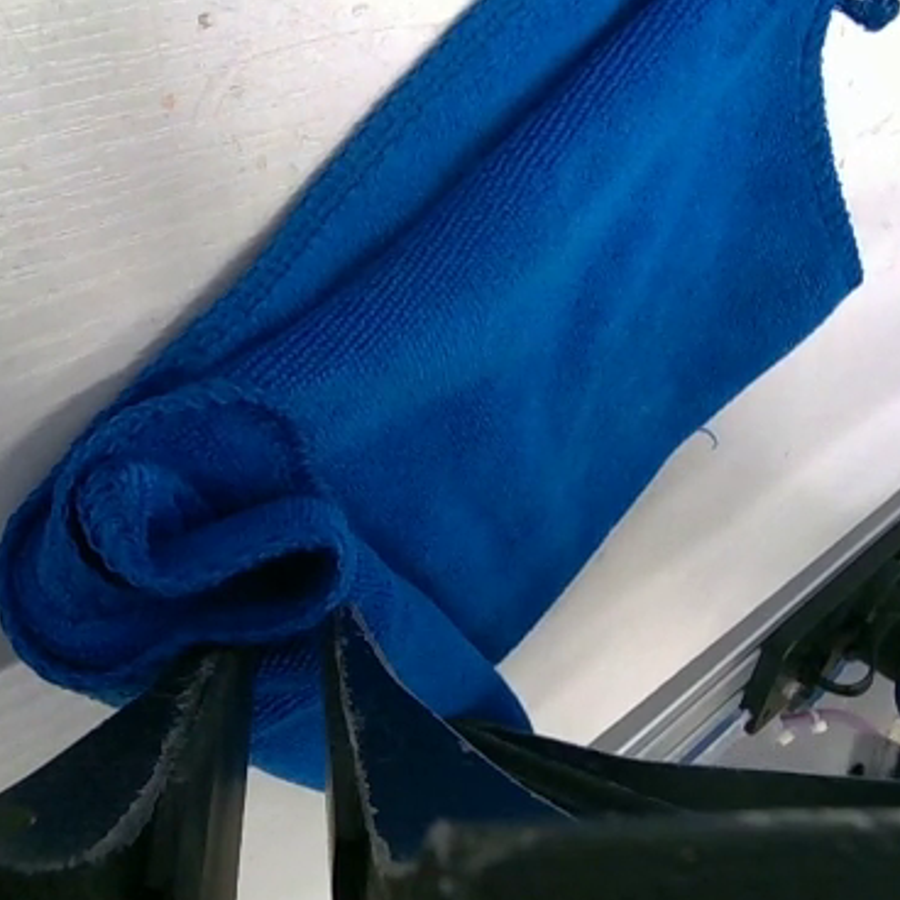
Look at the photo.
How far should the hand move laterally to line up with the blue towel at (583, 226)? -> Right by 51 mm.
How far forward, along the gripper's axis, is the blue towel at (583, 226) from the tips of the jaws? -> 59 mm.
